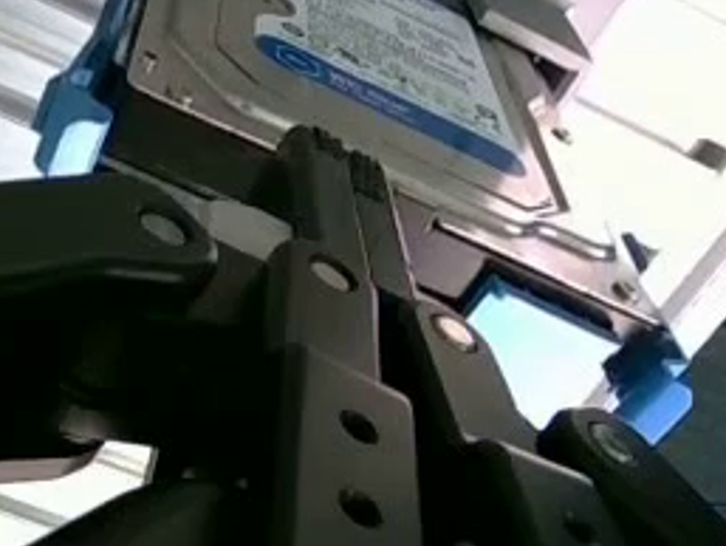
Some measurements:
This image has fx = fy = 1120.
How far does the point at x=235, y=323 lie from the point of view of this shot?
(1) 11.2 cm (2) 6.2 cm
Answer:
(1)
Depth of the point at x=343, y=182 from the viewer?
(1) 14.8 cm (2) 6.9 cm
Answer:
(1)
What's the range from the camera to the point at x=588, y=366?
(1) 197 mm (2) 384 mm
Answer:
(1)
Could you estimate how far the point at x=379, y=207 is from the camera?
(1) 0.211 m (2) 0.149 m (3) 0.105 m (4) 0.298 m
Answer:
(2)
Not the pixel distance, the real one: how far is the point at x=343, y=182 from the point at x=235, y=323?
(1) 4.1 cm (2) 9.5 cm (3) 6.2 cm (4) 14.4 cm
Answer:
(1)
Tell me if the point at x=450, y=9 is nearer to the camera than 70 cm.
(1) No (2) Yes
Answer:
(2)
